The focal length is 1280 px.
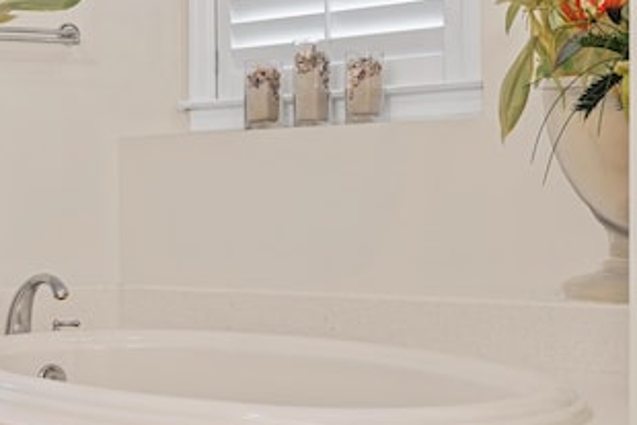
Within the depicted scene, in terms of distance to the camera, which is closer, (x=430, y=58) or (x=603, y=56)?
(x=603, y=56)

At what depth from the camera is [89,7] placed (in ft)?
11.8

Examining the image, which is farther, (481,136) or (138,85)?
(138,85)

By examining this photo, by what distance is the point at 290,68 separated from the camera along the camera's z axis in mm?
3499

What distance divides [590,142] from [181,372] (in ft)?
3.99

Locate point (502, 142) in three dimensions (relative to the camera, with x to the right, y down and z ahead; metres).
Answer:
(0.40, -0.15, 2.84)

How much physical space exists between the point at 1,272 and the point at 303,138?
3.08 ft

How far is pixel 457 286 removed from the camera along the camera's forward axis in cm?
293

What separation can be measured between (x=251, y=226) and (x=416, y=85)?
0.57 meters

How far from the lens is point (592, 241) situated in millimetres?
2721

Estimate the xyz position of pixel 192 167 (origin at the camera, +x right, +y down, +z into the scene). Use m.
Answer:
(-0.34, -0.12, 3.48)

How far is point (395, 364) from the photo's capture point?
106 inches

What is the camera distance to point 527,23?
282 cm

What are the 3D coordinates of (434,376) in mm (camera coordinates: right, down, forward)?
(231, 327, 2572)

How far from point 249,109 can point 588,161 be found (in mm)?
1212

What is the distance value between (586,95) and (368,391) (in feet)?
2.62

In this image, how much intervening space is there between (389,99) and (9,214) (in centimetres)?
110

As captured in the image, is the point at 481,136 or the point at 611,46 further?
the point at 481,136

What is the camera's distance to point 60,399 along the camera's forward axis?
7.03ft

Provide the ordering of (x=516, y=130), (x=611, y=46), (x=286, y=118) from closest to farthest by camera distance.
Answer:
(x=611, y=46) → (x=516, y=130) → (x=286, y=118)

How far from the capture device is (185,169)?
3.49 m

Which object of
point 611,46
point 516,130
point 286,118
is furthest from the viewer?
point 286,118

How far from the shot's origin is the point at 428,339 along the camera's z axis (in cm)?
298
